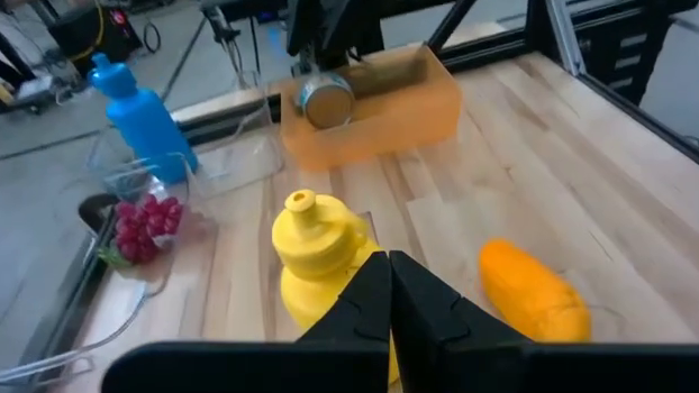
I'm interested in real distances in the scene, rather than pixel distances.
- point (672, 236) ↔ point (29, 216) distance: 306.6 centimeters
- deeper of point (397, 158) and point (123, 52): point (123, 52)
- point (29, 216) camera range: 232.1 centimeters
